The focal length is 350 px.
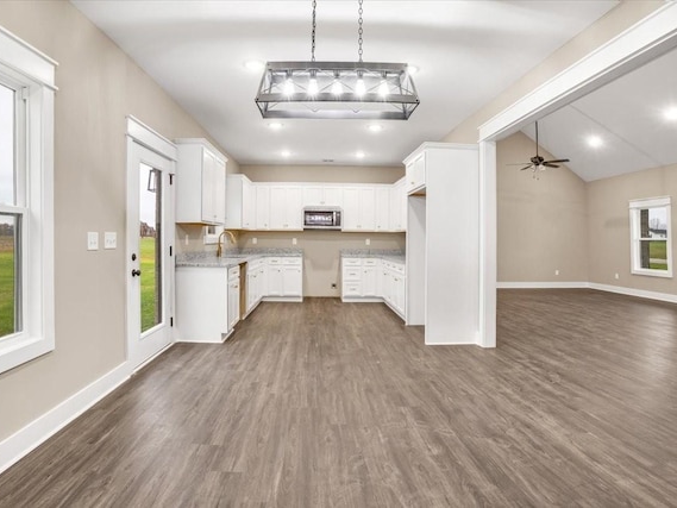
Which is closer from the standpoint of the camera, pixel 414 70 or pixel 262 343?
pixel 414 70

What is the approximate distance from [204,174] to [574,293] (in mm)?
8611

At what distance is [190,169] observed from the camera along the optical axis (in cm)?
410

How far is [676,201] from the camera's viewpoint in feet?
24.1

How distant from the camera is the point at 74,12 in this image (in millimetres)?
2397

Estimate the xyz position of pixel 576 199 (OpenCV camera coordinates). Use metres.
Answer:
(6.12, -1.41, 9.37)

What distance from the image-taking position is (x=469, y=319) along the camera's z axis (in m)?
4.23

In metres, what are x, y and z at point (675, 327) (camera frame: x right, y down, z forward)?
(4.72, 1.04, 5.15)

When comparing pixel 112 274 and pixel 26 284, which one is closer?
pixel 26 284

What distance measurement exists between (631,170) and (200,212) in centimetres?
929

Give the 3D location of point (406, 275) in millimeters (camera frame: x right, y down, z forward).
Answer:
(957, 306, 5075)

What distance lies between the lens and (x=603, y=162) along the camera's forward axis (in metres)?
8.36

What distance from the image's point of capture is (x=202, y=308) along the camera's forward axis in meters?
4.08

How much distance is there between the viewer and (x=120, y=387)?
110 inches

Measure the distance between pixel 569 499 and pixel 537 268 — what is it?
8527 mm

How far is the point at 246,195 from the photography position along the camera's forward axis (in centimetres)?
662

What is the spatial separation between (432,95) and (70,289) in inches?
155

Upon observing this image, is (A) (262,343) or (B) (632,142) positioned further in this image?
(B) (632,142)

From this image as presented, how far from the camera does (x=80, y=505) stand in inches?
59.6

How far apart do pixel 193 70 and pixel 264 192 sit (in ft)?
12.1

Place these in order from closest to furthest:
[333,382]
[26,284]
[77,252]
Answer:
[26,284]
[77,252]
[333,382]

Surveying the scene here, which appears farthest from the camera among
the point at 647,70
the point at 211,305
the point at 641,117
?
the point at 641,117

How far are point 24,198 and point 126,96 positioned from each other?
1452 mm
